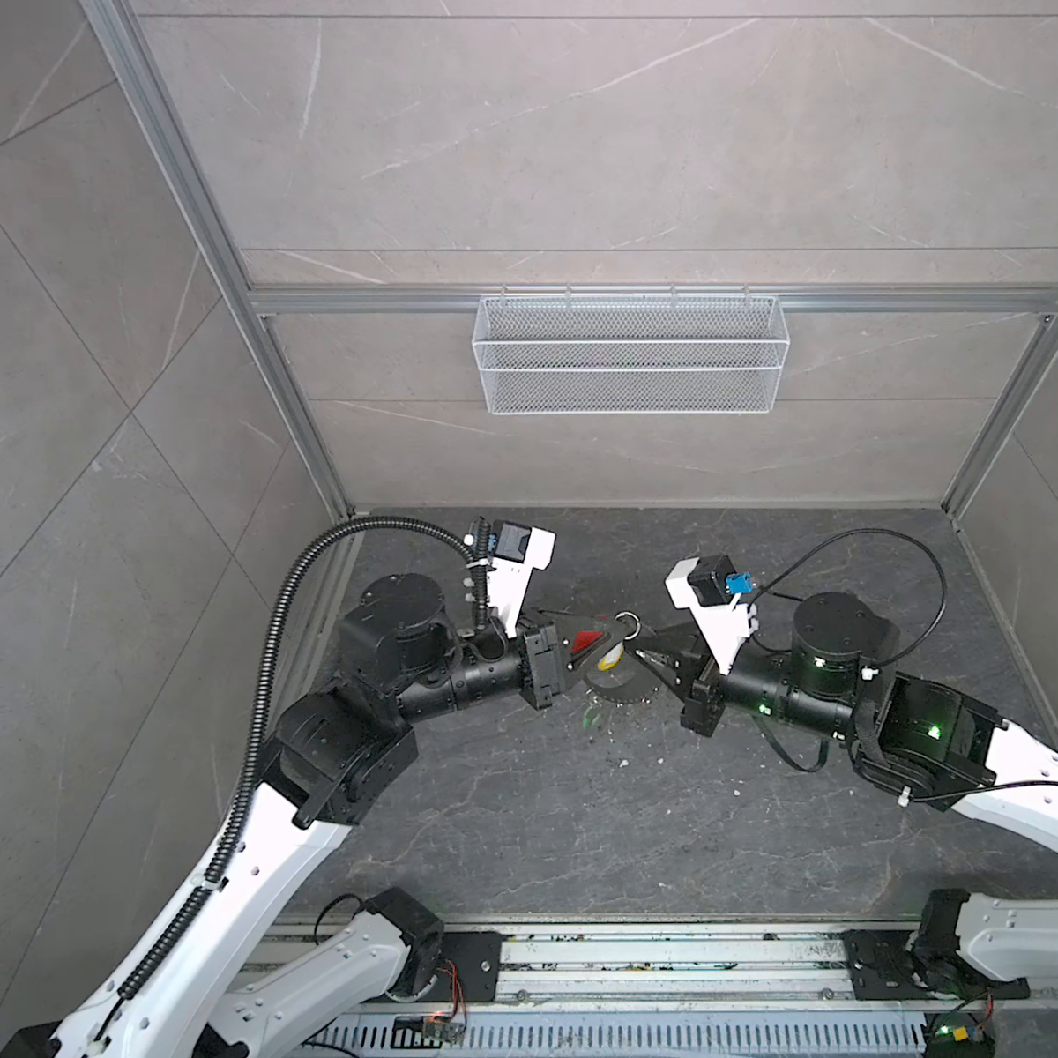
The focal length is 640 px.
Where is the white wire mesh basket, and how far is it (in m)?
(670, 362), 0.900 m
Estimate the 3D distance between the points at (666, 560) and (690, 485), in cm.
17.6
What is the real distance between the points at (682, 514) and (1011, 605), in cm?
59.2
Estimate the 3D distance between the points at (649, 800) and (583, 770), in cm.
10.1
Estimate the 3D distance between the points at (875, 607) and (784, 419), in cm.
35.9
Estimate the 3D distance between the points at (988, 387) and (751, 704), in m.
0.852
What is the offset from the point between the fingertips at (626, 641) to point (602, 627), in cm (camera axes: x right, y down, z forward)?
-2.1, -1.7, -3.7
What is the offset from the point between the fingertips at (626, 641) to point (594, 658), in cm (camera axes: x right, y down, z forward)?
-2.8, 1.0, -3.9
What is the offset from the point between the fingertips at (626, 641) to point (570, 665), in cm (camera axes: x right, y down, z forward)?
-4.6, 1.3, -5.8
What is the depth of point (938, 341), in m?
1.004
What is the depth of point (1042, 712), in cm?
101.8
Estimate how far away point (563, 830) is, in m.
0.856
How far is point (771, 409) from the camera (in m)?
0.962
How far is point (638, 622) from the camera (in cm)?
56.8
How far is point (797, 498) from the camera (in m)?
1.269
